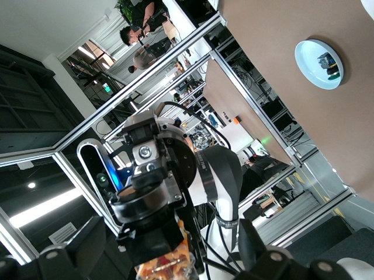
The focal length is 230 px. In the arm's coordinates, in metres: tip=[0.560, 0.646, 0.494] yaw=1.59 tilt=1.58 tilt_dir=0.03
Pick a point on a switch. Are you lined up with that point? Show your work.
Switch: pixel (166, 265)
Going straight down, the gripper lands at: (180, 218)
Gap right in the image: about 0.009 m (as if seen from straight overhead; perspective puts the point's pixel left of the landing spot)
Gap up in the image: about 0.028 m (as if seen from straight overhead; perspective puts the point's pixel below the landing spot)
Image right, in the arm's axes = (cos(yaw), sin(yaw)) = (cos(1.59), sin(1.59)) = (-0.019, 1.000)
Image up, in the arm's axes = (-sin(yaw), cos(yaw)) = (-1.000, -0.019)
Move = gap right * image right + gap up * image up = 0.009 * (-0.019, 1.000) + 0.028 * (-1.000, -0.019) = (-0.028, 0.008) m
New position = tip + move = (0.560, 0.646) + (-0.028, 0.008) = (0.532, 0.654) m
Length of the move = sqrt((-0.028)^2 + 0.008^2) = 0.029 m
Lined up (within 0.02 m)? 0.029 >= 0.02, so no
